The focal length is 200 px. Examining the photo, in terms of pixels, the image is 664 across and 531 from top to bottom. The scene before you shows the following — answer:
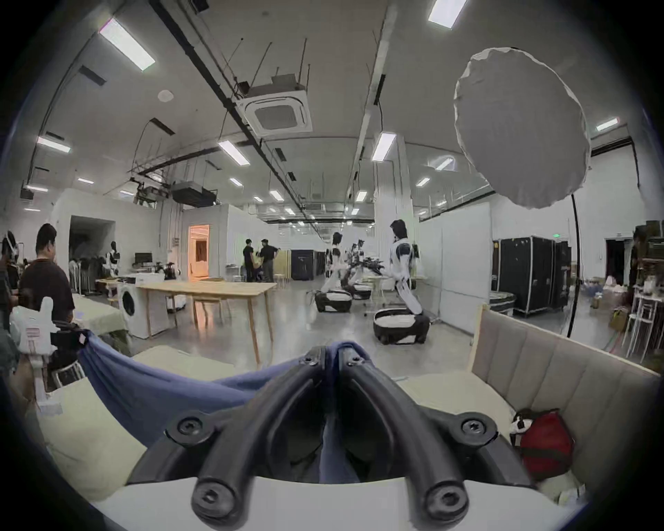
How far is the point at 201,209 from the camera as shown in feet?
20.356

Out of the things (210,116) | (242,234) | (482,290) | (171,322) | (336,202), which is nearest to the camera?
(482,290)

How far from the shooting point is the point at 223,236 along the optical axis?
6215 mm

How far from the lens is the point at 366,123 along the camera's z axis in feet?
11.915

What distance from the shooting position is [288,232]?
799.2 centimetres

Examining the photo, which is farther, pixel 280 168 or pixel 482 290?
pixel 280 168

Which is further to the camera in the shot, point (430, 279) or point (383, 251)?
point (383, 251)

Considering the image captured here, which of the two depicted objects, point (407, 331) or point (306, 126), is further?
point (306, 126)

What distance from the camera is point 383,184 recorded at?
5.507m

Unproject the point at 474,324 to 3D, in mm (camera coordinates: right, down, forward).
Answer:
(1849, 759, 2048)

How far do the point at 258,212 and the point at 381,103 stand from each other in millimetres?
6464

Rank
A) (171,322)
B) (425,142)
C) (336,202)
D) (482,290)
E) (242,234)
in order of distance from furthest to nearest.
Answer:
1. (336,202)
2. (242,234)
3. (425,142)
4. (171,322)
5. (482,290)

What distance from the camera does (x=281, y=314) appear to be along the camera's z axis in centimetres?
353.8

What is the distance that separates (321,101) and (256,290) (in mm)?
4684

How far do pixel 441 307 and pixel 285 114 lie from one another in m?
3.845

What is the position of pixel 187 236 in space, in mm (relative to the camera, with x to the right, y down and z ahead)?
(-5649, -1138, 6253)

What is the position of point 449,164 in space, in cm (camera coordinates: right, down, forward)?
(440.1, -382.1, 590.3)

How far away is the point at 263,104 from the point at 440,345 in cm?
396.2

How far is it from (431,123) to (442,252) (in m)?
4.153

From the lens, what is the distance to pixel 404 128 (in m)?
4.563

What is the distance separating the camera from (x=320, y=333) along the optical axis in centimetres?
264.1

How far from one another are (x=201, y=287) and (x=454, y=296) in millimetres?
3296

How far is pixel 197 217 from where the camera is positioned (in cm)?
622.6
